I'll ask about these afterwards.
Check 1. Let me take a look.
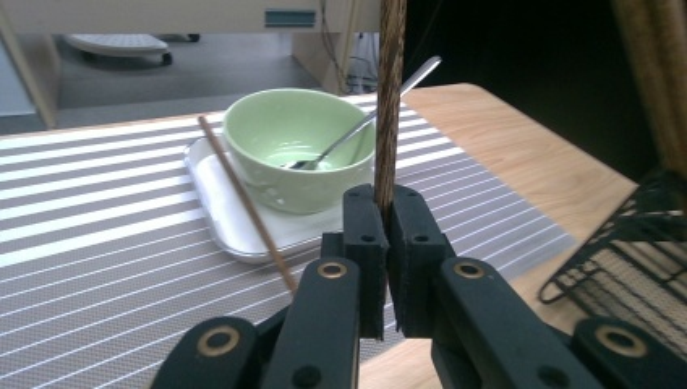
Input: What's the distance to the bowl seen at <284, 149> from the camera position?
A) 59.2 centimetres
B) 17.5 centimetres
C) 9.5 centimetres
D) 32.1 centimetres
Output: D
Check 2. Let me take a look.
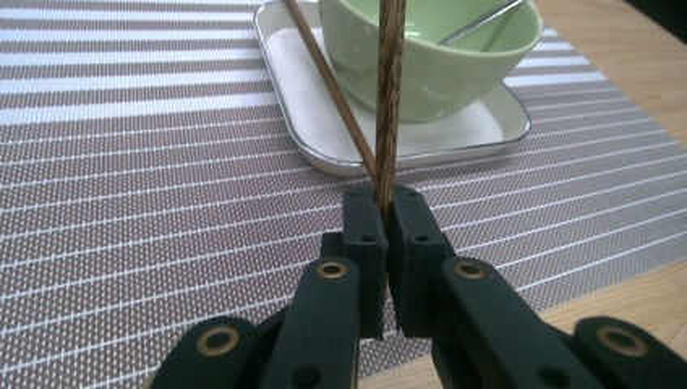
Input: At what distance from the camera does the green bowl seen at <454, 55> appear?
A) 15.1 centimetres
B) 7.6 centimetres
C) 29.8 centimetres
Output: A
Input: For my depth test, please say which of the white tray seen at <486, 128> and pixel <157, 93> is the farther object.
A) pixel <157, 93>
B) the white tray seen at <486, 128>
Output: B
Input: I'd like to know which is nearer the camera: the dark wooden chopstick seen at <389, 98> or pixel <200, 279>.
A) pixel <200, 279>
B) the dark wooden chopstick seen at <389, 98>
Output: B
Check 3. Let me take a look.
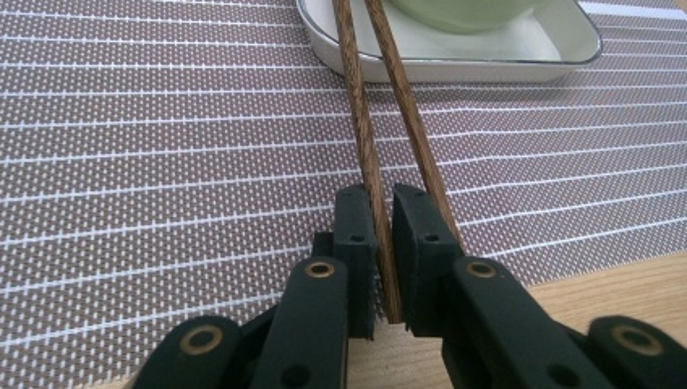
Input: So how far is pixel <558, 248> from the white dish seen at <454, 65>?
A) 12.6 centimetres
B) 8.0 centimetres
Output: B
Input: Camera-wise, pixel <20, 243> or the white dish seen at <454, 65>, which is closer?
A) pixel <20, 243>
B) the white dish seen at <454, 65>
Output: A
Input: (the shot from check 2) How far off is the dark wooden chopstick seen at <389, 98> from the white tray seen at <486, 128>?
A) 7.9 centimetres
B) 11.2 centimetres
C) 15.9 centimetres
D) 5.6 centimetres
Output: C
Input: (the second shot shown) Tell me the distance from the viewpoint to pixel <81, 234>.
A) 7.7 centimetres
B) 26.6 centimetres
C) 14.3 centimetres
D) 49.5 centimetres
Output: C
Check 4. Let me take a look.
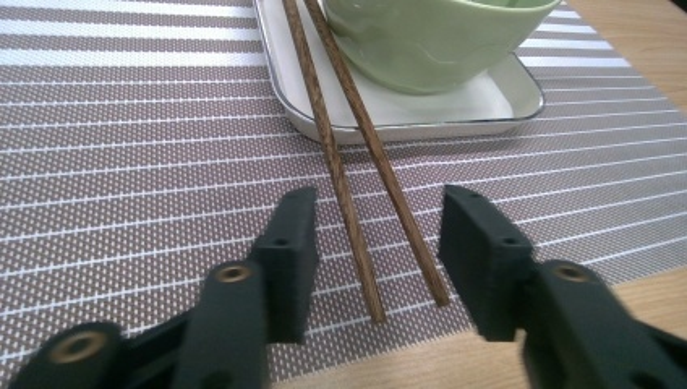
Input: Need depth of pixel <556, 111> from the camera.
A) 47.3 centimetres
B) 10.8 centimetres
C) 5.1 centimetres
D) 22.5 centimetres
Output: D
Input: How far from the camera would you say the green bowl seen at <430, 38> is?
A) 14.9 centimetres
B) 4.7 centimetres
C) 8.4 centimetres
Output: A
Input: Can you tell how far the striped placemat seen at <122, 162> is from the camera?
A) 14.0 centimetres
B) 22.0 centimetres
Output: A
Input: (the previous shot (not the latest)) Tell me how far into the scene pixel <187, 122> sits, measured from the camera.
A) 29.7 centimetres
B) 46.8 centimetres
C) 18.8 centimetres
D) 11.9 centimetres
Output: D
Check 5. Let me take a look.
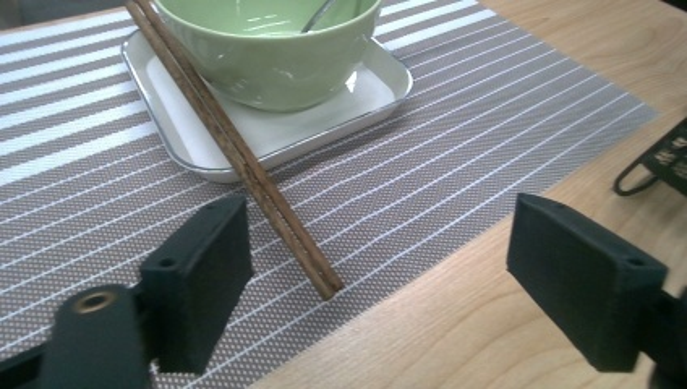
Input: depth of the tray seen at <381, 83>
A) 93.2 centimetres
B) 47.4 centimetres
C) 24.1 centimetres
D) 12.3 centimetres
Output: C
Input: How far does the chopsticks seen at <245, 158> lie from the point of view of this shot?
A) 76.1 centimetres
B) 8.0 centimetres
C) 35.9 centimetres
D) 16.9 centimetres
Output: D
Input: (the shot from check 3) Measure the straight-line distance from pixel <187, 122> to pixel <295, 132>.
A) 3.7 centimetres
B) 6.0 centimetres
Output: A
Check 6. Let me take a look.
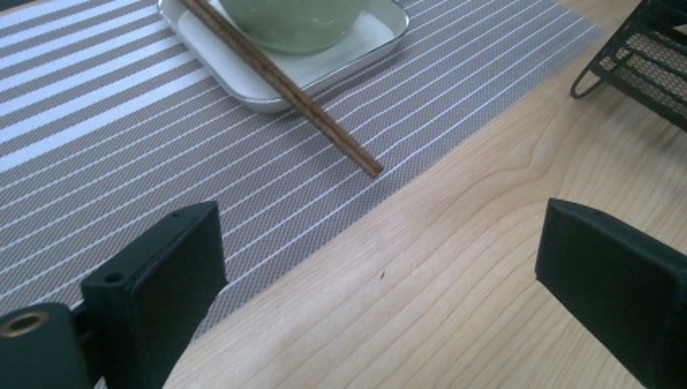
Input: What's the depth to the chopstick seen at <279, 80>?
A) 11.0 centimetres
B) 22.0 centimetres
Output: B
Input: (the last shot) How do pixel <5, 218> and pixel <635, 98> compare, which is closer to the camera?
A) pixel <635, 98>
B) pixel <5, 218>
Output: B
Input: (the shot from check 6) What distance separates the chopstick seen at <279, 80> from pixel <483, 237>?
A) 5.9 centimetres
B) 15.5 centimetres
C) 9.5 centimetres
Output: B
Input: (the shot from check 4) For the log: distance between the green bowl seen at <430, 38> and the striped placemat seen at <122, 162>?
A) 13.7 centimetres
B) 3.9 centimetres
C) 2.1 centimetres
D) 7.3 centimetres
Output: A
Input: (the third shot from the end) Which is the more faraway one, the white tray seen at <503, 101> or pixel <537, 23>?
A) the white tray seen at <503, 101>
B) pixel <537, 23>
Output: A
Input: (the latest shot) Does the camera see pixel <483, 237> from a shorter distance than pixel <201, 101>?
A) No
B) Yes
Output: B
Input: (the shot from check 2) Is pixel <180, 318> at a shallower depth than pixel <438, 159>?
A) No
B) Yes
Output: B
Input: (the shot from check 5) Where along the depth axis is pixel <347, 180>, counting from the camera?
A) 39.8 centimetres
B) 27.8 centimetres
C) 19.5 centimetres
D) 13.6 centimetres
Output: C
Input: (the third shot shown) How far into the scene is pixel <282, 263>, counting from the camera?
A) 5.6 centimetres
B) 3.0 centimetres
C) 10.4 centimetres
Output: C
